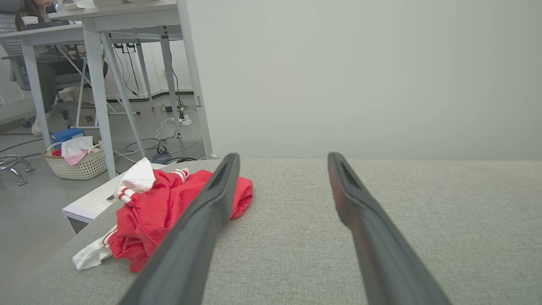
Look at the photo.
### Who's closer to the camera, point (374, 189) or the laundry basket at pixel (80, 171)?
point (374, 189)

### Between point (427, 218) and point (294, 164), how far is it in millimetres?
249 mm

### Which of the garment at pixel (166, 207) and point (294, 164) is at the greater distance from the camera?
point (294, 164)

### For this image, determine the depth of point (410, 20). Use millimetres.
535 mm

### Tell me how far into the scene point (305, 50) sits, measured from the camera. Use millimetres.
606 mm

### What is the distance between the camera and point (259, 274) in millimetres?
250 mm

